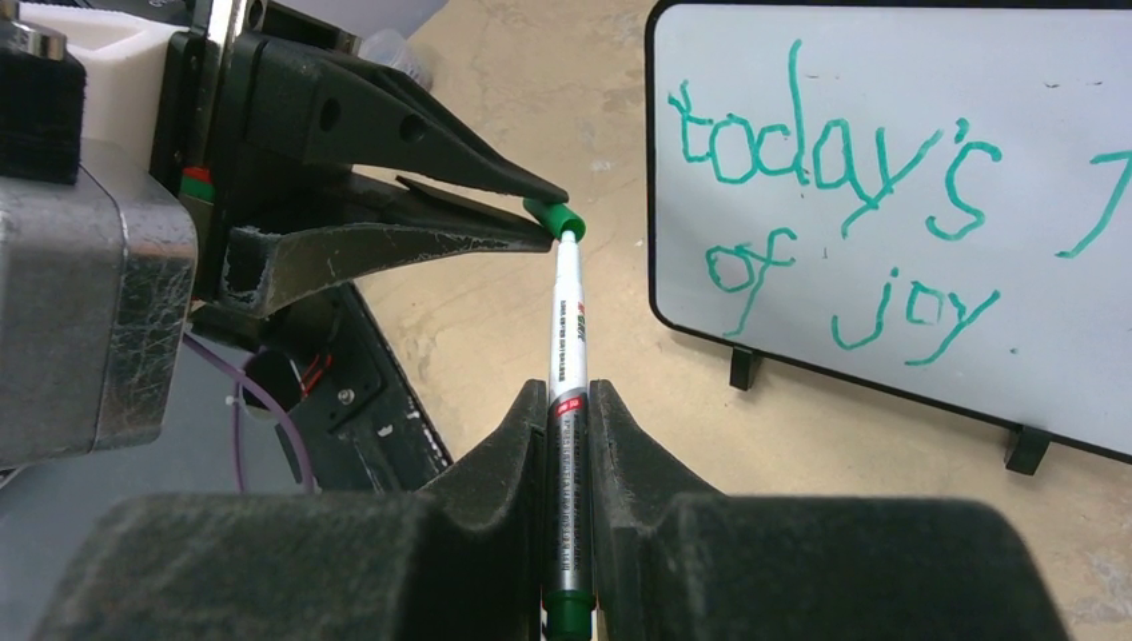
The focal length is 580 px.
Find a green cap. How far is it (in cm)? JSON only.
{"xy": [555, 217], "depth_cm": 20.8}
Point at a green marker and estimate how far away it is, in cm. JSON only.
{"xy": [563, 444], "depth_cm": 9.9}
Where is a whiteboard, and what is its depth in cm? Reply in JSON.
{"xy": [889, 146], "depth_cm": 26.8}
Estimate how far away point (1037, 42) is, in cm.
22.0
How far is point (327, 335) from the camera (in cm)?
53.3
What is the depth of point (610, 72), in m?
0.533
